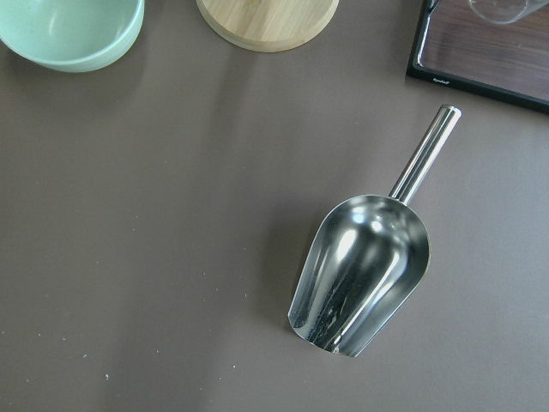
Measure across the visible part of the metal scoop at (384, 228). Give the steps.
Physical size: about 23.5 cm
Opposite edges: (313, 343), (459, 110)
Size in the image = sqrt((459 - 313)^2 + (343 - 110)^2) = 275 px
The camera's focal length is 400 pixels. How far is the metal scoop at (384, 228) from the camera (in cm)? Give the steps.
Distance from the camera = focal length * physical size / size in the image = 400 * 23.5 / 275 = 34.2 cm
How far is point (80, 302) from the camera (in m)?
0.358
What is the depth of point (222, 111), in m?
0.387
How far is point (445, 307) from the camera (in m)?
0.367
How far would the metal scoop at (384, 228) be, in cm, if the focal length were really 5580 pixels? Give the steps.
Distance from the camera = focal length * physical size / size in the image = 5580 * 23.5 / 275 = 476.8 cm
